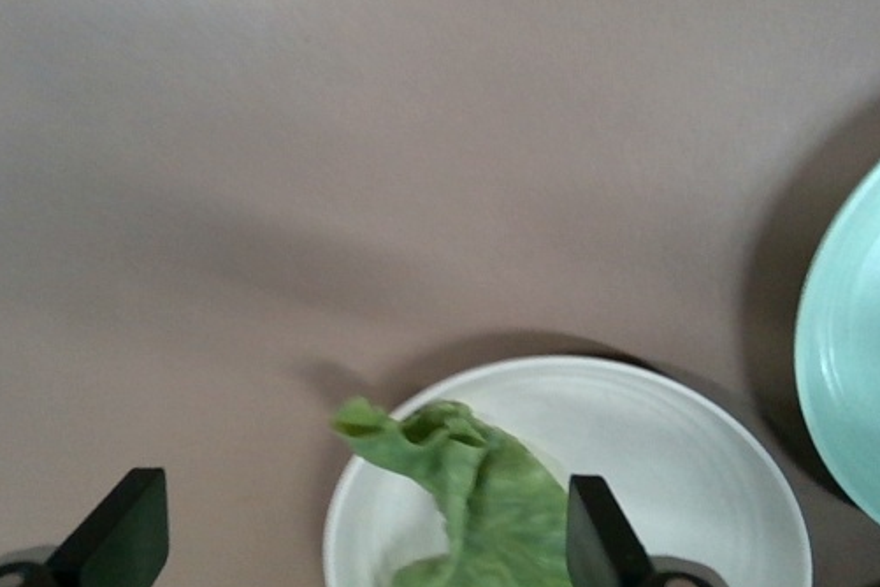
Alignment to the green lettuce at pixel (501, 580), two components please: lateral and vertical.
Answer:
Right by 5.0 centimeters and down by 9.7 centimeters.
The green lettuce at pixel (501, 580): how far in front of the fingers, along the direction the hand points?
Answer:
13.0 centimeters.
